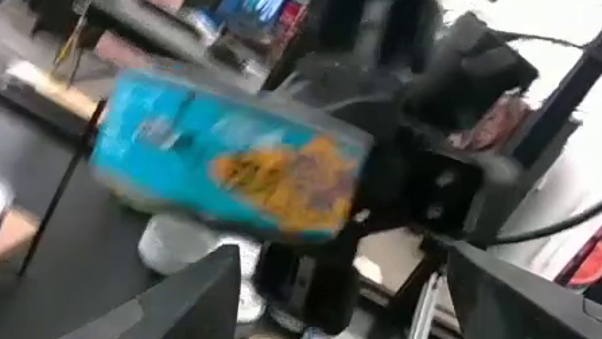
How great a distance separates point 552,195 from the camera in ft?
12.899

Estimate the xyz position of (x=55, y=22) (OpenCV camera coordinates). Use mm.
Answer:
(-1863, -1119, 3360)

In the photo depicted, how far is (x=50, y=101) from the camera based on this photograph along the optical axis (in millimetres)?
694

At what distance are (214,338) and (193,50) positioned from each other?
0.999m

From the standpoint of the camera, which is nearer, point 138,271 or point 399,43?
point 399,43

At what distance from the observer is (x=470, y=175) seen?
214 millimetres

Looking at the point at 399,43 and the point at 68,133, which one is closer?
the point at 399,43

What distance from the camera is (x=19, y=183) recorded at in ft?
1.615

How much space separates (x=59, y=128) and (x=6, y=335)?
0.385 m

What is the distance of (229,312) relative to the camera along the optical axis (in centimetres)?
9.4

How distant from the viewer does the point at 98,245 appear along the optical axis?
1.552ft

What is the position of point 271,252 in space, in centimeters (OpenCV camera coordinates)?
(-1.7, 4.8, 25.3)

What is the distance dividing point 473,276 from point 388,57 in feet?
0.509

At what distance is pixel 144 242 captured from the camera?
1.620ft

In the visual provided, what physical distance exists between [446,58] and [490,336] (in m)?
0.218

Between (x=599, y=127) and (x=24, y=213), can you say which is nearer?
(x=24, y=213)

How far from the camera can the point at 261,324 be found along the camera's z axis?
1.653ft
